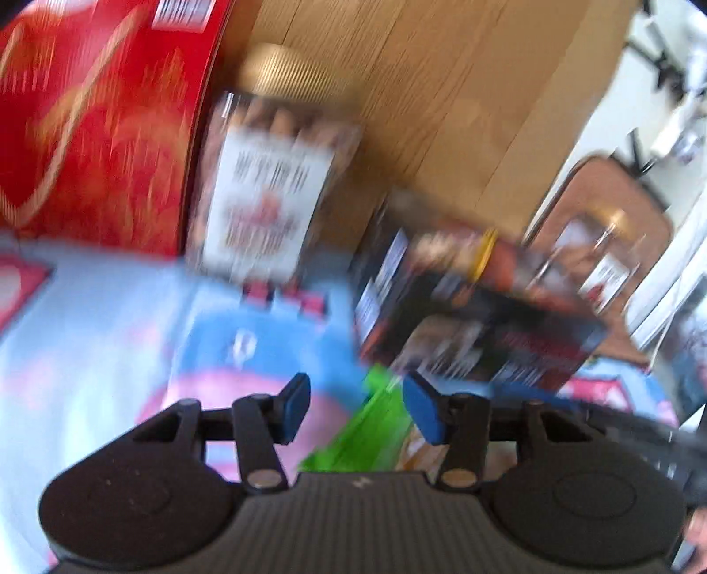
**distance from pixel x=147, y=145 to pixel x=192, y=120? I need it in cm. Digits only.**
3.2

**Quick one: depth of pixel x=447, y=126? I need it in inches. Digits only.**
11.4

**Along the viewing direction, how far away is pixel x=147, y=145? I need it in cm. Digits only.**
14.3

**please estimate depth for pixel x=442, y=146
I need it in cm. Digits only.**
30.4

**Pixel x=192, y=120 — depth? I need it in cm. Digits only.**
14.2

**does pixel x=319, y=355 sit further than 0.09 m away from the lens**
yes

